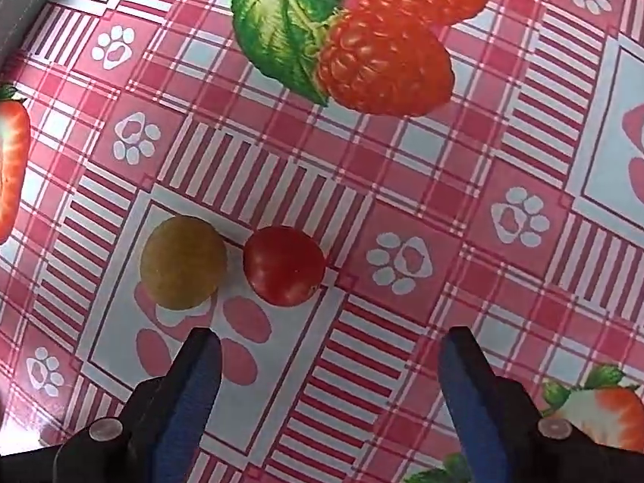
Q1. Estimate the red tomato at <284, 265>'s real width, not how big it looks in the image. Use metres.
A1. 0.023 metres.

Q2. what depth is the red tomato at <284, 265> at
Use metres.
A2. 0.124 metres.

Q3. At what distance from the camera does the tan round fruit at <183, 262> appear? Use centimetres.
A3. 12.3 centimetres.

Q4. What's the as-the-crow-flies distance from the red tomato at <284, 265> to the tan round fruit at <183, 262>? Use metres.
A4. 0.028 metres.

